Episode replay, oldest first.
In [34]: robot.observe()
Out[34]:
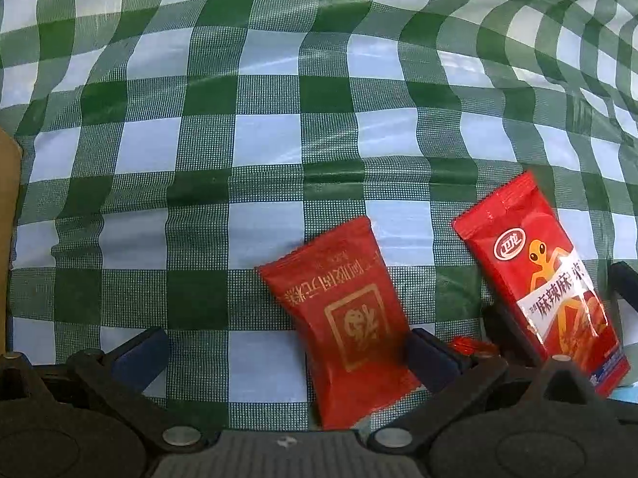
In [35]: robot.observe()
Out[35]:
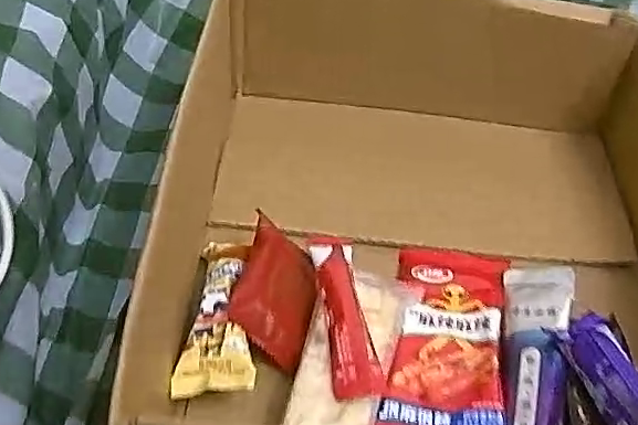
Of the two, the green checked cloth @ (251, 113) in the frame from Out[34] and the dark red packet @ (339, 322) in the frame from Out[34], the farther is the green checked cloth.
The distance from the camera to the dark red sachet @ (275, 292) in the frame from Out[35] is 16 inches.
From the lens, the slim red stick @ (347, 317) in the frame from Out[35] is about 15 inches away.
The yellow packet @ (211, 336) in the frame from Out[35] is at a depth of 15 inches.
